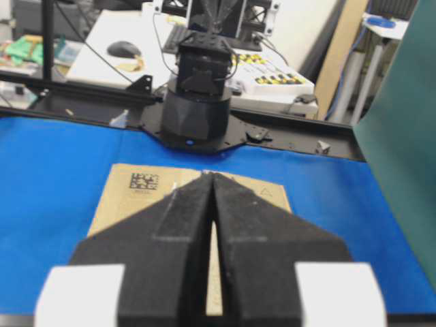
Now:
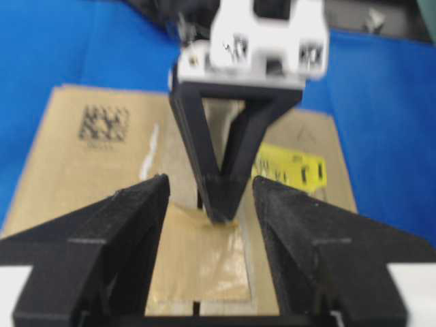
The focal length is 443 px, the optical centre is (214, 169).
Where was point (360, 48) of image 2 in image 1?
[313, 163]
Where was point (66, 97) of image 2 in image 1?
[120, 169]
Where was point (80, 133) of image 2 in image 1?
[129, 186]
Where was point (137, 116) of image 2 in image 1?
[163, 178]
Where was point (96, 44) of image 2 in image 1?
[124, 158]
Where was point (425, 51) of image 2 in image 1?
[361, 166]
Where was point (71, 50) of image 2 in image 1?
[107, 161]
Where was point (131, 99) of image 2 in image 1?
[159, 170]
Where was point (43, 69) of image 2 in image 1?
[88, 172]
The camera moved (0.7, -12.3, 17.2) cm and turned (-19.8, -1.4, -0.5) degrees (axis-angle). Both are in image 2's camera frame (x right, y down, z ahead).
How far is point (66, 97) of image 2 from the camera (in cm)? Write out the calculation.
Same point in image 1: (120, 169)
Lens distortion: small
Without the rotation = (120, 169) rotated by (19.8, 1.4, 0.5) degrees = (127, 9)
Shift in y = 9 − 97 = -88 px
Pixels from centre = 9 − 169 = -160 px
Depth = (focal length × move down − pixels from centre × move ahead) / shift = (443 × (-12.3) − (-160) × 17.2) / (-88) = (-5448.9 − (-2752)) / (-88) = -2696.9 / (-88) = 30.6 cm
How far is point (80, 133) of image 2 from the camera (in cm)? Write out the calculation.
Same point in image 1: (129, 186)
Lens distortion: small
Without the rotation = (129, 186) rotated by (19.8, 1.4, 0.5) degrees = (137, 28)
Shift in y = 28 − 133 = -105 px
Pixels from centre = 28 − 169 = -141 px
Depth = (focal length × move down − pixels from centre × move ahead) / shift = (443 × (-12.3) − (-141) × 17.2) / (-105) = (-5448.9 − (-2425.2)) / (-105) = -3023.7 / (-105) = 28.8 cm
